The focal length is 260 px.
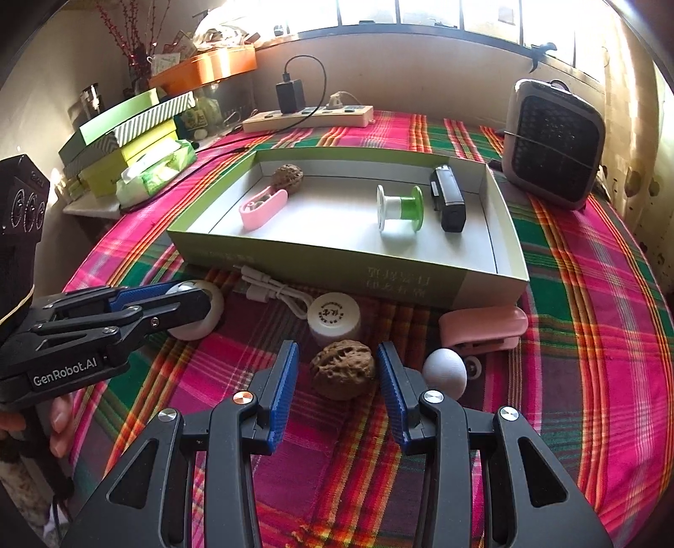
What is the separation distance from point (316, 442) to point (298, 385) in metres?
0.03

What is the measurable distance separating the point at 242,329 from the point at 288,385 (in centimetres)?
6.8

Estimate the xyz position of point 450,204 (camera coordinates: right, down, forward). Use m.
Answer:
(0.083, -0.057, 0.168)

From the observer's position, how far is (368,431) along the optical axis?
10.6 centimetres

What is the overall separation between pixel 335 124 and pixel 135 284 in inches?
15.23

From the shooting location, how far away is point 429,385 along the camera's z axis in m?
0.10

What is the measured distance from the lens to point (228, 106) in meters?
0.49

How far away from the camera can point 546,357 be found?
0.11m

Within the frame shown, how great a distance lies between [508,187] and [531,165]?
41 mm

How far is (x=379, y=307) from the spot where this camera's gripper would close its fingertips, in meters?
0.04

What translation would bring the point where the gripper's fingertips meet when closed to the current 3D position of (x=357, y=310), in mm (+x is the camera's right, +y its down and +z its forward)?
(10, -23, 0)

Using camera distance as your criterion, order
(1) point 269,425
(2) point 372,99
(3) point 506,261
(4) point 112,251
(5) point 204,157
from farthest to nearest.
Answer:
(2) point 372,99 → (5) point 204,157 → (4) point 112,251 → (3) point 506,261 → (1) point 269,425

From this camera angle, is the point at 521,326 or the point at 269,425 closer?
the point at 269,425

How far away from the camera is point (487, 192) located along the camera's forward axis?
0.614 ft

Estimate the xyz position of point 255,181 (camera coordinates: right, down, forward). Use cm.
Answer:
(-8.8, -11.3, 26.3)

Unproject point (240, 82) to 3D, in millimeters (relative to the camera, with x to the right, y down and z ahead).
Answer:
(-238, -505, 477)

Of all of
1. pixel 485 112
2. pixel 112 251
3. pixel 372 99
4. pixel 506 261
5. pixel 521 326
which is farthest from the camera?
pixel 372 99

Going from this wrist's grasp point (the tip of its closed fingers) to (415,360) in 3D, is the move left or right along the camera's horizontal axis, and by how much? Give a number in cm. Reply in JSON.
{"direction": "right", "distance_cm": 4.1}

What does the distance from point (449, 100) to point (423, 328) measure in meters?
0.56

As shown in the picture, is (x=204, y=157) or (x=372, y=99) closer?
(x=204, y=157)

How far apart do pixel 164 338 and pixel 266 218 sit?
12.7 cm

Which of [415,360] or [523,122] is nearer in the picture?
[415,360]

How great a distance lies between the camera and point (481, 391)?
0.360ft

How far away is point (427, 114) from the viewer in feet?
1.56

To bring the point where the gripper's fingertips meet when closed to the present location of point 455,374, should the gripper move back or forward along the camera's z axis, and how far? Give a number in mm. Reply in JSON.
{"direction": "back", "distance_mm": 32}

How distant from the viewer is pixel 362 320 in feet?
0.48

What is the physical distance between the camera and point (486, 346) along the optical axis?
0.384 feet
